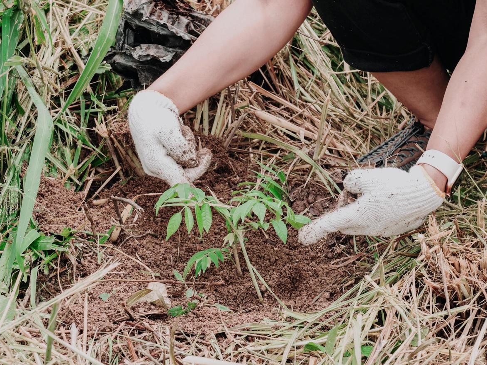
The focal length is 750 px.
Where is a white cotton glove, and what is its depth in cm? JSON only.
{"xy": [379, 204], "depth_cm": 98.4}
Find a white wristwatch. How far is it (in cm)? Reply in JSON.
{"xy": [442, 166], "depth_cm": 96.9}
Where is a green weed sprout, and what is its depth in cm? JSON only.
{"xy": [235, 217], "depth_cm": 91.2}
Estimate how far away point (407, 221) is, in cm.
100.1
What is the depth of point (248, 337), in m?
0.94
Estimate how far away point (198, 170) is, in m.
1.11
